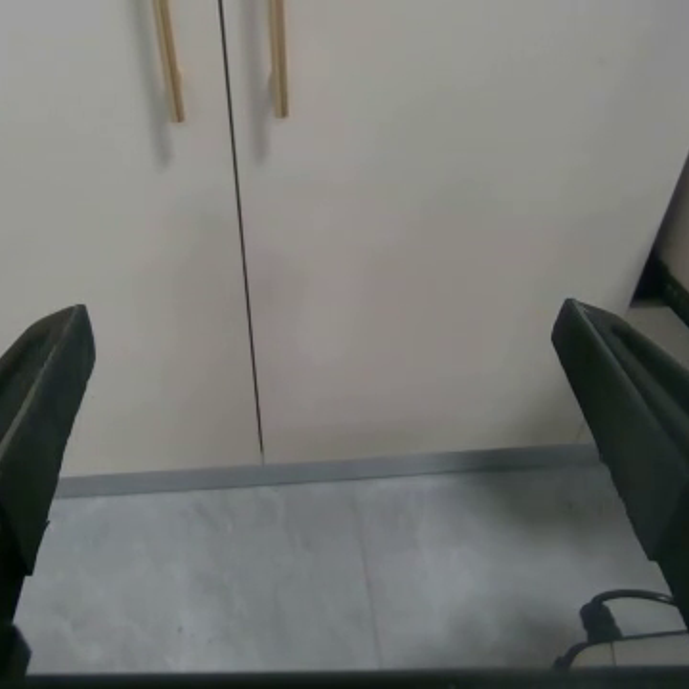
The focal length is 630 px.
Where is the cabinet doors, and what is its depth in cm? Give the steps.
Pixel: (439, 228)
Endpoints: (245, 230), (655, 230)
Apparent span = 655 − 245 = 410 px
Actual span ≈ 40.5 cm
Depth = focal length × actual span / apparent span = 630 × 40.5 / 410 = 62.2 cm
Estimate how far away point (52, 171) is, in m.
0.544
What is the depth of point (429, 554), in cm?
82.7
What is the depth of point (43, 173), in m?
0.545
